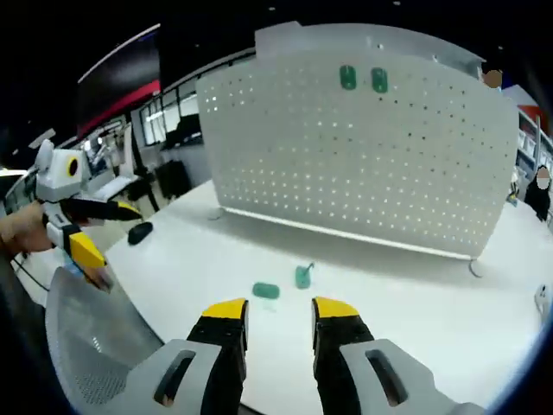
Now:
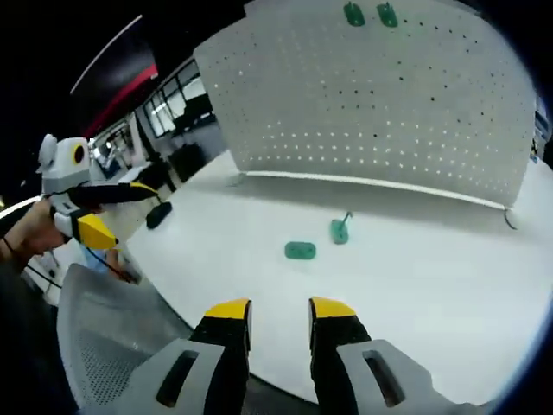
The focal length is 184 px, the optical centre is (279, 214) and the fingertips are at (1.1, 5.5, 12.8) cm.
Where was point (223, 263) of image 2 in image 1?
[196, 292]
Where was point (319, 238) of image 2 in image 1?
[283, 281]
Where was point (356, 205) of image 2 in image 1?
[321, 254]
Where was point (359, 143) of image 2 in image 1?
[332, 199]
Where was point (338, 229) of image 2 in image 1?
[301, 275]
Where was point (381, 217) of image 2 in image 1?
[342, 267]
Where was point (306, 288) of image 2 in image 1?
[270, 324]
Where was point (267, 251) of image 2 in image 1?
[236, 287]
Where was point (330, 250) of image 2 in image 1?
[293, 293]
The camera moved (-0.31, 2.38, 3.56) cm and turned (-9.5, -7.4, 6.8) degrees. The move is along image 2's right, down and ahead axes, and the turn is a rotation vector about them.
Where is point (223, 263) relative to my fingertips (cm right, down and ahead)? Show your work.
Match in image 1: (196, 292)
Lens distortion: too large to triangulate
Estimated depth: about 27.7 cm
Right of the camera: about -9.1 cm
Down from the camera: about 7.9 cm
Offset = (right, down, depth) - fingertips = (-9.1, 7.9, 27.7) - (1.1, 5.5, 12.8) = (-10.2, 2.4, 14.9) cm
Would closing now pinch that exact spot? no
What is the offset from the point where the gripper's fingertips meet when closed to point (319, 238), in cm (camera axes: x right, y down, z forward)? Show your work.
Match in image 1: (283, 281)
Lens distortion: small
Without the rotation = (283, 281) rotated by (9.5, 7.4, -6.8) degrees = (312, 247)
Disparity in y = 247 - 238 = 9 px, too small to triangulate
Estimated depth: about 26.7 cm
Right of the camera = (x - centre x) * depth / focal length = (319 - 279) * 26.7 / 184 = 5.8 cm
Down from the camera = (y - centre y) * depth / focal length = (238 - 214) * 26.7 / 184 = 3.5 cm
Offset = (right, down, depth) - fingertips = (5.8, 3.5, 26.7) - (1.1, 5.5, 12.8) = (4.7, -2.0, 13.9) cm
Would closing now pinch that exact spot? no
